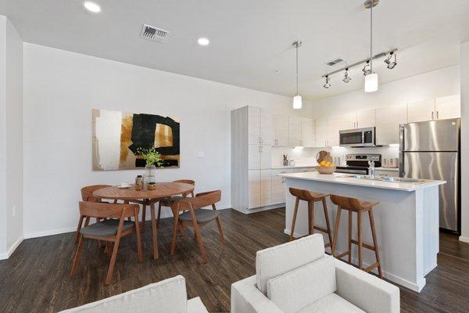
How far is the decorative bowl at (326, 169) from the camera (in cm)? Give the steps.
Edge pixels: (316, 170), (335, 170)
Actual span: about 26.6 cm
Span in the image = 335 - 316 = 19 px
Focal length: about 220 px
Distance = focal length * actual span / span in the image = 220 * 26.6 / 19 = 308.0 cm
